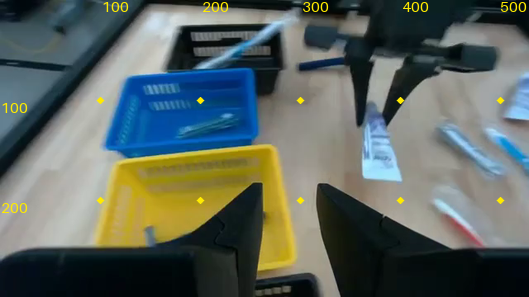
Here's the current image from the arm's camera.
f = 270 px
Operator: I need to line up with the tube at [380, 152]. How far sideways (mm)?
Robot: 105 mm right, more or less.
